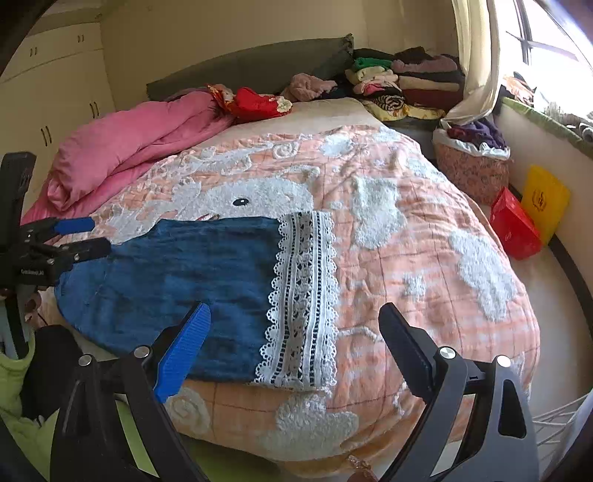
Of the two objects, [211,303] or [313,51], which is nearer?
[211,303]

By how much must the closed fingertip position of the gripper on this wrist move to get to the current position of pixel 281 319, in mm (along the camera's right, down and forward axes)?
(-14, 35, 80)

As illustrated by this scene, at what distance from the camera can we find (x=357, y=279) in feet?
0.787

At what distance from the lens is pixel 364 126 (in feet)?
2.185

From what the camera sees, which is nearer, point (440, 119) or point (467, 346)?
point (467, 346)

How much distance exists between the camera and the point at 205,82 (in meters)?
1.678

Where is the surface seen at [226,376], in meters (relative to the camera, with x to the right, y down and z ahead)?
(-0.062, 0.119, 0.174)

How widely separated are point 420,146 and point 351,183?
4.365 feet

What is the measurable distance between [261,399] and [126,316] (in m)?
0.210

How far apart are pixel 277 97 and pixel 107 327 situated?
4.279ft

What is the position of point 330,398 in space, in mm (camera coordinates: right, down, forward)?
(31, 133, 162)

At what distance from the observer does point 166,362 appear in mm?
65

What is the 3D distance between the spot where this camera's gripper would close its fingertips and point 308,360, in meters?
0.065

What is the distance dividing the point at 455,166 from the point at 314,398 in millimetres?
1458

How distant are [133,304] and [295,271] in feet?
0.742

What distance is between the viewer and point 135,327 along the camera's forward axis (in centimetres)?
22.1

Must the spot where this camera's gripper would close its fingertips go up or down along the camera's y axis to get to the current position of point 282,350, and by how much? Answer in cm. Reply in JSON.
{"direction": "down", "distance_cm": 5.7}

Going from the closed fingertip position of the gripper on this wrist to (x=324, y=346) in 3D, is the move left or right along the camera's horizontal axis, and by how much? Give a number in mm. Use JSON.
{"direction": "right", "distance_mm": 23}

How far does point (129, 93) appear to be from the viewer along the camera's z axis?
5.711 feet

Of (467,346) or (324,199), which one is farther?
(324,199)

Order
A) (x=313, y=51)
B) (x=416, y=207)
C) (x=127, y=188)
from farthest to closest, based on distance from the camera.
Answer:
(x=313, y=51) → (x=127, y=188) → (x=416, y=207)

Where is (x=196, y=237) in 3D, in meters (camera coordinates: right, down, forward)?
(-0.143, -0.010, 0.313)

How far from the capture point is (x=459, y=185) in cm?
111.0

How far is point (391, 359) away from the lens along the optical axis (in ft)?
0.565

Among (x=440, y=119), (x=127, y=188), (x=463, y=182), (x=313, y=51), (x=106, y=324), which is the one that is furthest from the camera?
(x=313, y=51)

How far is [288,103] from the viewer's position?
107.2 centimetres

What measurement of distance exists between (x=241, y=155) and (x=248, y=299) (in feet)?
1.549
